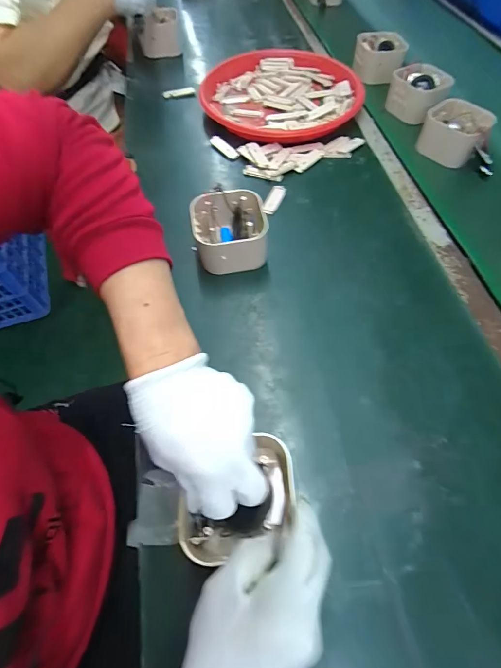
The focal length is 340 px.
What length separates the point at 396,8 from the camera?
2.938 feet

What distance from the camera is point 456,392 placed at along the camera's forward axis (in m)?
0.352

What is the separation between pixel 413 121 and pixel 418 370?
49.1cm

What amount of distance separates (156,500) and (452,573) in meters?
0.252

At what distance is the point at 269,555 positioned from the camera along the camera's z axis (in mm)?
239

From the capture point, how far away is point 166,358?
24.7 centimetres

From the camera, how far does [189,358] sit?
0.836 ft

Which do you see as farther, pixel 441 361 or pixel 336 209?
pixel 336 209

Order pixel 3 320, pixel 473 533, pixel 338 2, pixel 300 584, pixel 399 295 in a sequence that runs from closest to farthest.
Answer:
pixel 300 584
pixel 473 533
pixel 399 295
pixel 338 2
pixel 3 320

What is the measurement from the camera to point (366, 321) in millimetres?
395

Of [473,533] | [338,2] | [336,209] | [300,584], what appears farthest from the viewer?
[338,2]

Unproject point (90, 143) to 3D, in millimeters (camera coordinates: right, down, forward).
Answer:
(-122, -147, 261)

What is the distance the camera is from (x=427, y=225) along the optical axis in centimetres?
46.9

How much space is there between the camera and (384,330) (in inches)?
15.25

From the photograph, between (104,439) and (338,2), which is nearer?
(104,439)

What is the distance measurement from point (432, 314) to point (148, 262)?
324 mm

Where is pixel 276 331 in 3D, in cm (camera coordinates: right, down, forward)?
(3.2, -0.4, 40.0)

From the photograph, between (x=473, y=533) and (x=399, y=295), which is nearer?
(x=473, y=533)

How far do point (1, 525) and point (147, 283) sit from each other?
17.5 centimetres

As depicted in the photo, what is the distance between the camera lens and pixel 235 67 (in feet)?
2.153

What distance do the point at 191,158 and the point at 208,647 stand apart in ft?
1.926

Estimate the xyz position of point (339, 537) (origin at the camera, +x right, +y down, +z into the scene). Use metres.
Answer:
(0.079, 0.178, 0.306)

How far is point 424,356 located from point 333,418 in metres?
0.125
